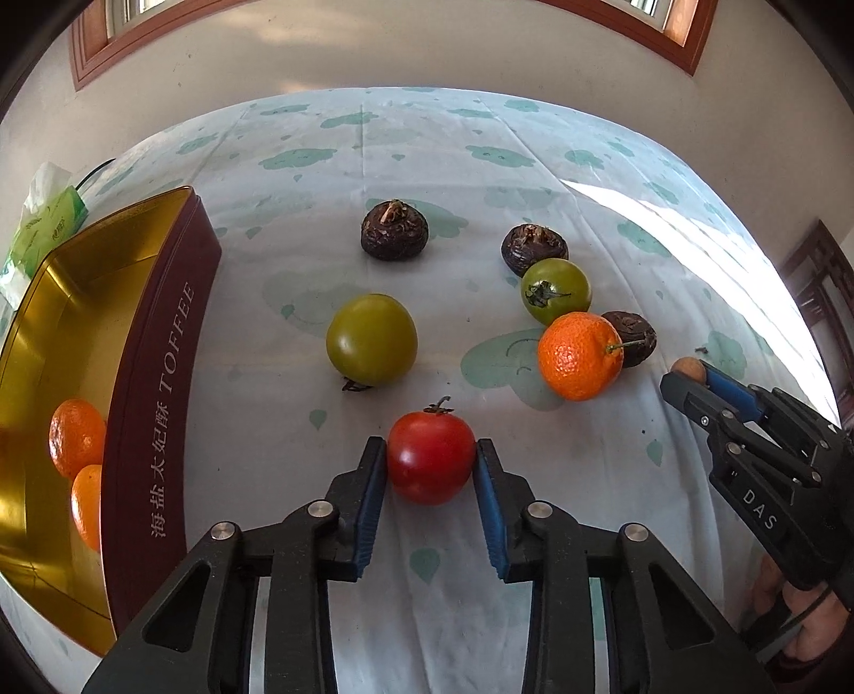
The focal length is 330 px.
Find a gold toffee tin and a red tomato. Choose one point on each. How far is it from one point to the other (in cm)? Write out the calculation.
Gold toffee tin: pixel (160, 342), depth: about 10.6 cm
Red tomato: pixel (431, 463), depth: about 10.2 cm
Gap in the image plane: about 12.3 cm
Depth gap = 10.6 - 10.2 = 0.4 cm
Distance = sqrt(gap in the image plane^2 + depth gap^2) = sqrt(12.3^2 + 0.4^2) = 12.3 cm
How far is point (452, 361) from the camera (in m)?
0.151
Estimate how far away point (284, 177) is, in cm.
21.8
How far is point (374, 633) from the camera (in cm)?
9.1
